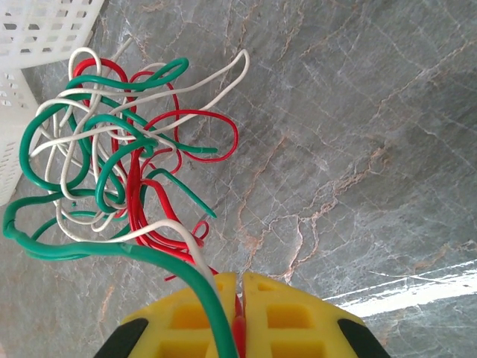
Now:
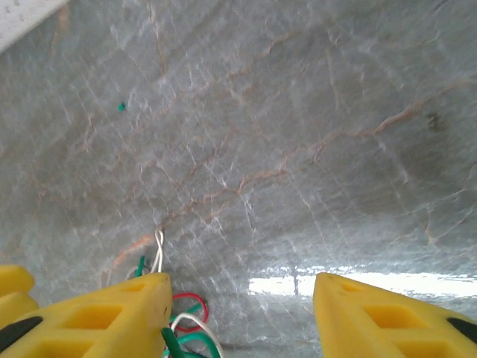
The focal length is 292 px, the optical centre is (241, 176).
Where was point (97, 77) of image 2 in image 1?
hidden
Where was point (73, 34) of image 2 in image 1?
[43, 168]
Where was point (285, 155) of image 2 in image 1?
[146, 207]
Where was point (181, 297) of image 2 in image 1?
hidden
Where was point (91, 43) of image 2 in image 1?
[51, 171]
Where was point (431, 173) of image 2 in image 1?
[203, 195]
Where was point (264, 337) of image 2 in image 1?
hidden
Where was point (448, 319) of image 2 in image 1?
on the gripper
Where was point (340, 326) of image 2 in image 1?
on the gripper
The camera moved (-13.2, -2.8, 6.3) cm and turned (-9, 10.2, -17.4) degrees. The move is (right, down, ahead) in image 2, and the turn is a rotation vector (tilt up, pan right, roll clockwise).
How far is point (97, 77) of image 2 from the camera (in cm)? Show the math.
In image 1: hidden, so can't triangulate
Estimated depth ≈ 19.8 cm
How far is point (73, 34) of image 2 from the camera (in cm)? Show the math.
In image 1: (43, 168)
Lens distortion: small
With the camera's turn undone = (43, 168) rotated by (9, -10.2, 17.4) degrees = (-31, 37)
Parallax in x = -31 - 73 = -104 px
Pixels from centre = -31 - 241 = -272 px
Depth = (focal length × move right - pixels from centre × move ahead) / parallax = (292 × (-13.2) - (-272) × 6.3) / (-104) = (-3854.4 - (-1713.6)) / (-104) = -2140.8 / (-104) = 20.6 cm
